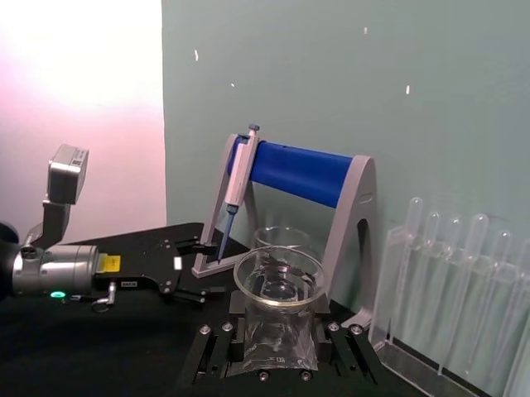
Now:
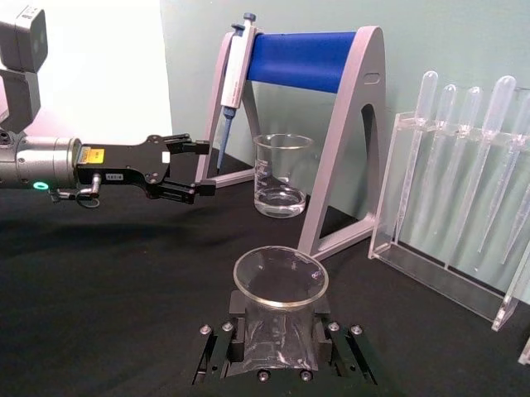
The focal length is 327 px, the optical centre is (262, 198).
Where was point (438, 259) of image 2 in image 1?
[430, 358]
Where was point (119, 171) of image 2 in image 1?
[134, 279]
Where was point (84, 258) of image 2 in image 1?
[87, 359]
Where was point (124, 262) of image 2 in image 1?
[128, 364]
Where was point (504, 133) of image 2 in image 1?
[483, 257]
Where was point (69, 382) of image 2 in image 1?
out of view
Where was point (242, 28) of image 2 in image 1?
[247, 137]
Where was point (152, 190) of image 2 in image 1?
[165, 297]
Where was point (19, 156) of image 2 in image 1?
[42, 269]
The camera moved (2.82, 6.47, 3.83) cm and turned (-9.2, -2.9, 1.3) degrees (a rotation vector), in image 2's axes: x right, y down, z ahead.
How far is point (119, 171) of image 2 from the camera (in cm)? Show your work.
In image 1: (134, 279)
Lens distortion: small
Without the rotation = (134, 279) rotated by (9.2, 2.9, -1.3) degrees = (157, 227)
Parallax in y = 227 - 171 = 56 px
Pixels from centre = 227 - 198 = 29 px
Depth = (focal length · move down - pixels from centre · move ahead) / parallax = (327 · 6.47 - 29 · 3.83) / 56 = (2115.69 - 111.07) / 56 = 2004.62 / 56 = 35.8 cm
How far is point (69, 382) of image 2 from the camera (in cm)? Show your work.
In image 1: out of view, so can't triangulate
Depth by eye ≈ 25.8 cm
